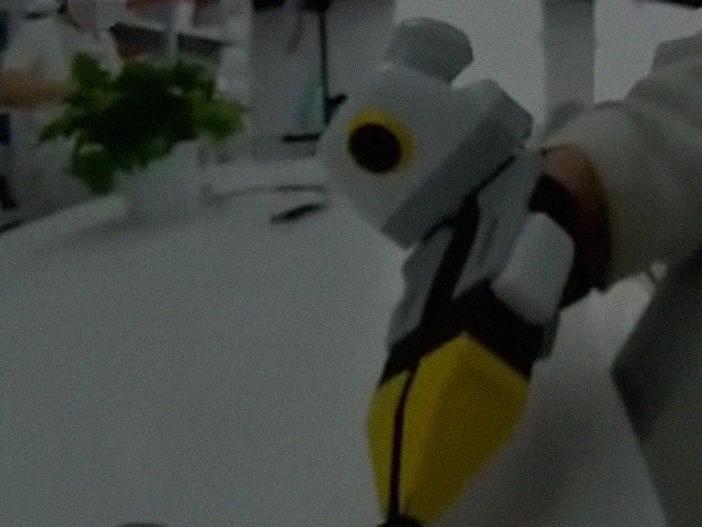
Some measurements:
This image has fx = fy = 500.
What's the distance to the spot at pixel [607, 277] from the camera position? approx. 21.4 cm
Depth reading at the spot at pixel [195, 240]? approx. 62.7 cm
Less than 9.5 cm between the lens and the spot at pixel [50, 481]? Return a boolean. false
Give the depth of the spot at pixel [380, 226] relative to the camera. approx. 21.4 cm
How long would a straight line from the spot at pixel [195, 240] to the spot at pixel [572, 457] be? approx. 54.6 cm
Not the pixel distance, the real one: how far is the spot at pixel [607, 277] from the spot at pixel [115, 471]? approx. 24.4 cm
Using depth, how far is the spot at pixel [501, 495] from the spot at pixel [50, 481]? approx. 19.8 cm
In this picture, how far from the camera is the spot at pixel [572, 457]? approx. 18.2 cm
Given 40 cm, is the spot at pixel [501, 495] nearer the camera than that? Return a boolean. true
